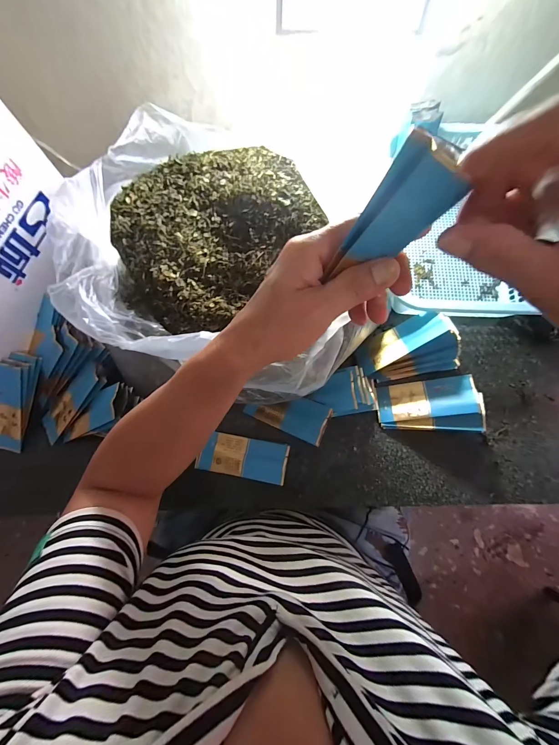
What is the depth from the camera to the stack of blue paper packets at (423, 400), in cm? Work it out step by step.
Opposite edges: (376, 405), (484, 405)
True size parallel to the image plane: about 15.5 cm
Apparent size = 484 - 376 = 108 px
Focal length: about 280 px
Distance from the camera = focal length * true size / apparent size = 280 * 15.5 / 108 = 40.2 cm
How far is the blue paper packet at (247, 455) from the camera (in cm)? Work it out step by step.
Opposite edges: (201, 451), (286, 466)
True size parallel to the image plane: about 12.4 cm
Apparent size = sqrt((286 - 201)^2 + (466 - 451)^2) = 86 px
Distance from the camera = focal length * true size / apparent size = 280 * 12.4 / 86 = 40.4 cm
